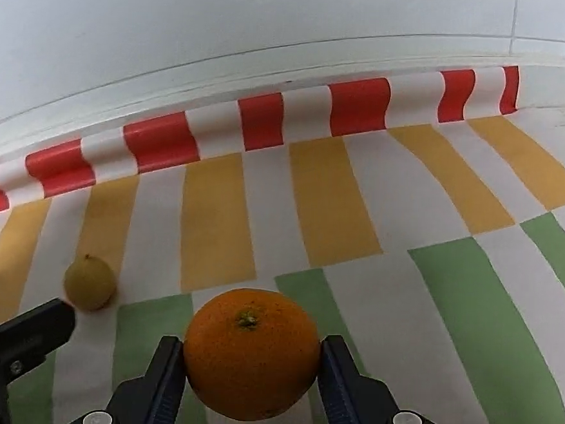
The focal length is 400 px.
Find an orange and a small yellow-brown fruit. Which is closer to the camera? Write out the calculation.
Orange: at (250, 343), depth ≈ 10.5 cm
Small yellow-brown fruit: at (89, 283), depth ≈ 18.1 cm
Compare the depths: 10.5 < 18.1
Closer: orange
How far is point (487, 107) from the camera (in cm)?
26.6
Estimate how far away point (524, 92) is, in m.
0.260
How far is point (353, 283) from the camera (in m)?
0.183
